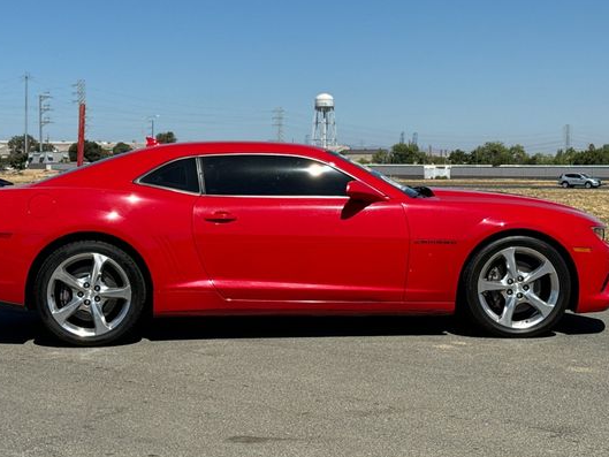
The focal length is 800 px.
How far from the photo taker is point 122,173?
5.82 metres

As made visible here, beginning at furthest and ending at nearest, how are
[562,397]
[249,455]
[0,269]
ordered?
[0,269] → [562,397] → [249,455]

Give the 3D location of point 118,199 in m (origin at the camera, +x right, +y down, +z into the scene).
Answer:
(-1.33, -0.21, 5.67)

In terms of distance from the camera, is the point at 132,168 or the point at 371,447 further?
the point at 132,168

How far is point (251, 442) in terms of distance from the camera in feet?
12.3

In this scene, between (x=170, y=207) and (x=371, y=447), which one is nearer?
(x=371, y=447)

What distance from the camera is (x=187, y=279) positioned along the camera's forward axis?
5646mm

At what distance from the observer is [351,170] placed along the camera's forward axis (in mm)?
5869

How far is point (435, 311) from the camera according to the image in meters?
5.86

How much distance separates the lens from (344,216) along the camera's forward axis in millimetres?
5716

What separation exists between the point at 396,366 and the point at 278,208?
1395 millimetres

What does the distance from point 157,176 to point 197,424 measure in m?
2.34

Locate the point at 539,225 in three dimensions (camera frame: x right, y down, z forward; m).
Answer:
(1.72, -0.03, 5.92)

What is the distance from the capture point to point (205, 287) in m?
5.65

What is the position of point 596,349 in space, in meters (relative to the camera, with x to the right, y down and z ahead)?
(2.06, 0.85, 5.69)

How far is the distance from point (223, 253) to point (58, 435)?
2100 mm

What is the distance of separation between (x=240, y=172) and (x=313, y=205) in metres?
0.60

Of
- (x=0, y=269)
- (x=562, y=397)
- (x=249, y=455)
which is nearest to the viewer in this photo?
(x=249, y=455)

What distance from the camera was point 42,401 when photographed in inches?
172

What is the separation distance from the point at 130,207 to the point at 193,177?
51cm

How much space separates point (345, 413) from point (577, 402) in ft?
4.25

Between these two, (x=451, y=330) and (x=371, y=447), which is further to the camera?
(x=451, y=330)

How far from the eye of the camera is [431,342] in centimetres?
588
